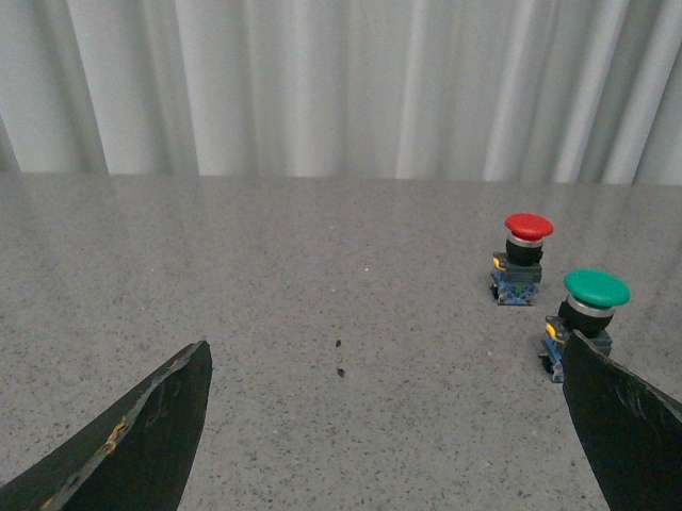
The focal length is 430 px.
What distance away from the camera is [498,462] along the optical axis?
243 mm

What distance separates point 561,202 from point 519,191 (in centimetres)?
6.2

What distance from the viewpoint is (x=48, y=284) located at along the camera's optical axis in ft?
1.334

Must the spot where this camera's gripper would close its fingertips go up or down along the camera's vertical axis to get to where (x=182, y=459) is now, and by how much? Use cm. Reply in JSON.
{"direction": "down", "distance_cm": 1.9}

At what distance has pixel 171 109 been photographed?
0.659m

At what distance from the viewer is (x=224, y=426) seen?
26.3 centimetres

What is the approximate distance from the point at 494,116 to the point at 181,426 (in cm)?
66.5

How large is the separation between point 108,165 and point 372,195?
0.426 meters

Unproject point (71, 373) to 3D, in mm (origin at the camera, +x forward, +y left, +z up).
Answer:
(303, 193, -80)

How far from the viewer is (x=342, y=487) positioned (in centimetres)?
22.9

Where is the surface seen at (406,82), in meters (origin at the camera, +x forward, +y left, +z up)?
(0.610, -0.095, 0.259)

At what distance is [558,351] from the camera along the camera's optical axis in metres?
0.287

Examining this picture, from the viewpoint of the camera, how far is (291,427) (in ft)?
0.862

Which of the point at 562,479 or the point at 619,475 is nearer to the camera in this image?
the point at 619,475

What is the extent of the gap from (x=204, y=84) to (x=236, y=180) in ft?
0.480

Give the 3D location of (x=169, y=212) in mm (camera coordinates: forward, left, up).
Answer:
(562, 226, 66)

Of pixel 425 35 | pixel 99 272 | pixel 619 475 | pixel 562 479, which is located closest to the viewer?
pixel 619 475

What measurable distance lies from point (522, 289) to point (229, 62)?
51.2 centimetres

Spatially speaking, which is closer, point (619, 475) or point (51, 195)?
point (619, 475)

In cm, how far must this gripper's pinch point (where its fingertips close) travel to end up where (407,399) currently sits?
19.8

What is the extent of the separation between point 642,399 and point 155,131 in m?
0.733

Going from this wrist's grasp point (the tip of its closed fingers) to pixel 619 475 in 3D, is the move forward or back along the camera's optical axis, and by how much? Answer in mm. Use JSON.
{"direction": "back", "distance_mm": 20}

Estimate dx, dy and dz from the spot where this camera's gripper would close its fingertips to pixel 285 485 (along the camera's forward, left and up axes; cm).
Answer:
(12.8, 3.9, -10.0)

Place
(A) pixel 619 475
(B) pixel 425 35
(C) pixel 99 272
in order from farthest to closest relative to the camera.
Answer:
1. (B) pixel 425 35
2. (C) pixel 99 272
3. (A) pixel 619 475

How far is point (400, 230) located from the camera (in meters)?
0.513

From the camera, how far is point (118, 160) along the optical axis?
0.676 meters

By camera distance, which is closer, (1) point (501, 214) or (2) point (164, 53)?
(1) point (501, 214)
